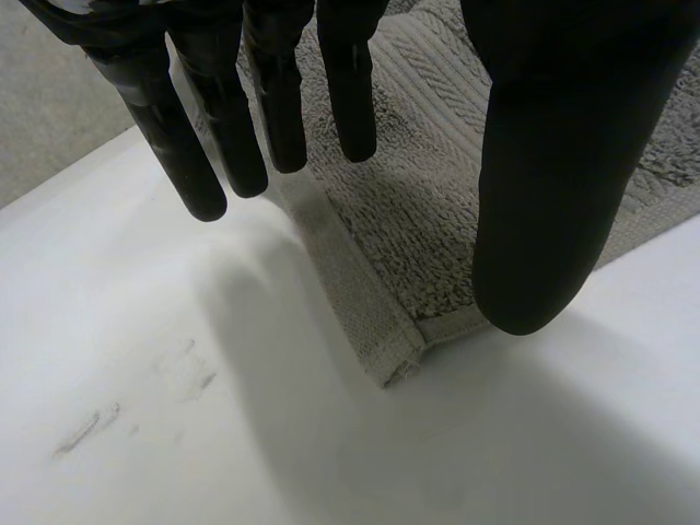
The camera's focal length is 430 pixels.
depth to the surface at column 187, row 358 - 15.9 cm.
deeper of the surface at column 104, row 452 and the surface at column 271, row 439 - The surface at column 104, row 452.
camera depth of the surface at column 124, row 401 - 15.6 cm.
true distance the surface at column 271, row 439 to the surface at column 124, row 401 - 7.1 cm.
larger camera distance the surface at column 20, row 35 or the surface at column 357, row 447 - The surface at column 20, row 35.
the surface at column 543, row 486 depth from viewpoint - 9.6 cm.
